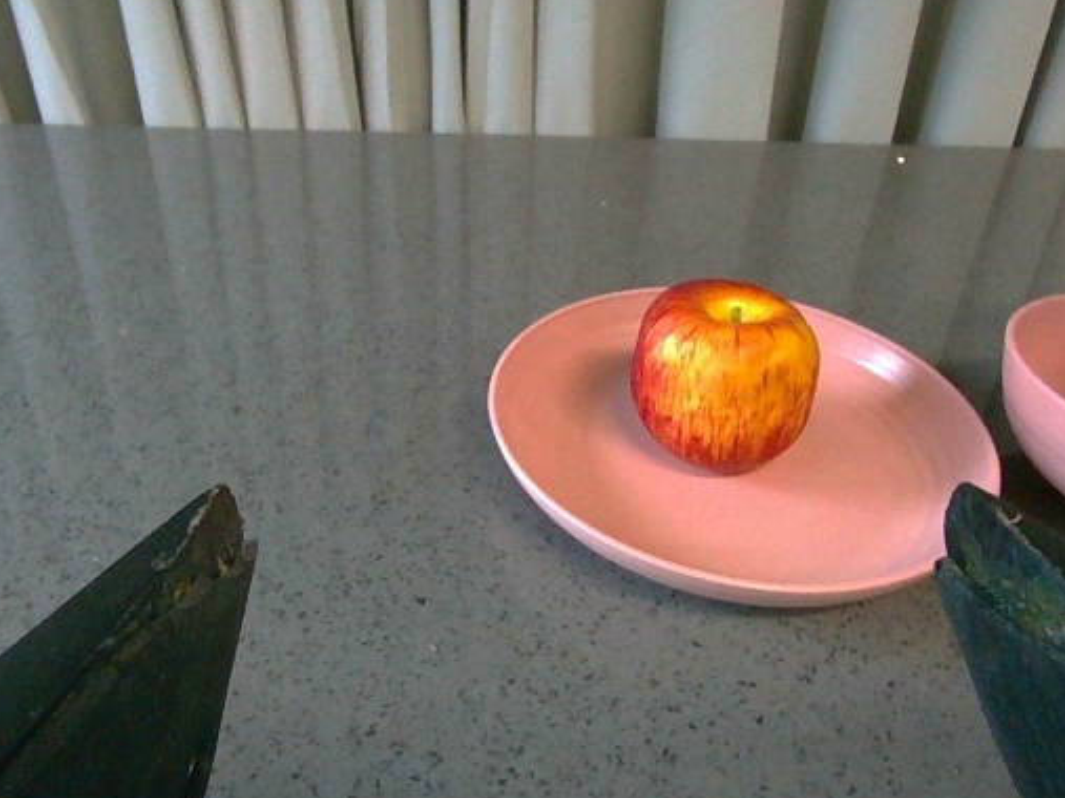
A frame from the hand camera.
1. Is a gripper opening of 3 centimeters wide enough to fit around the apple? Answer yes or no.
No
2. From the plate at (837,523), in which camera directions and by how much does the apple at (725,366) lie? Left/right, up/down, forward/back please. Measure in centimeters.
4.4 centimeters left, 5.9 centimeters up, 1.0 centimeters back
